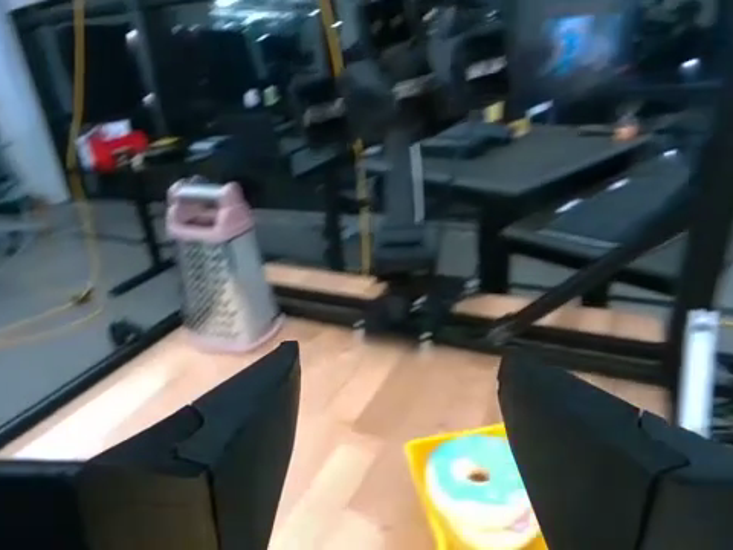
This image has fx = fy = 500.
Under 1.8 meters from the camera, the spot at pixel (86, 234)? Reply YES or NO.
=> NO
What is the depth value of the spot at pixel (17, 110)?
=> The depth is 4.15 meters.
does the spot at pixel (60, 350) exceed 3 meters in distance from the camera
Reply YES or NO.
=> NO
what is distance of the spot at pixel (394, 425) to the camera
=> That's 0.58 meters.
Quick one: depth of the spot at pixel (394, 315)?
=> Around 0.74 meters.
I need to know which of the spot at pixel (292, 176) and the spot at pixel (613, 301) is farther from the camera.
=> The spot at pixel (292, 176) is the more distant one.
